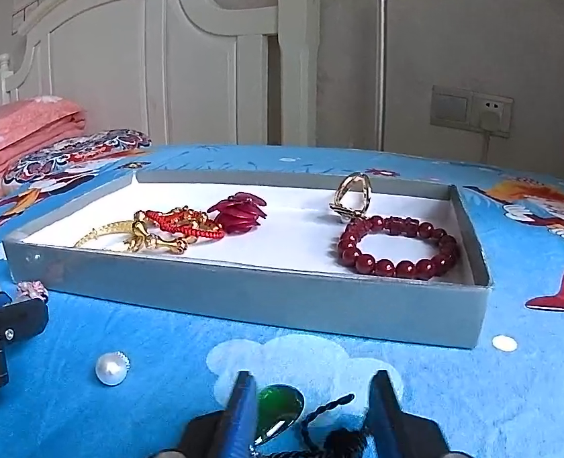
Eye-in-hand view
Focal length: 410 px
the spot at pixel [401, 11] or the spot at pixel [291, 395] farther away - The spot at pixel [401, 11].
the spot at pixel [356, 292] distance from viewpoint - 171 mm.
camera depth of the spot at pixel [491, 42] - 720 mm.
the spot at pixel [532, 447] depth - 112 mm.
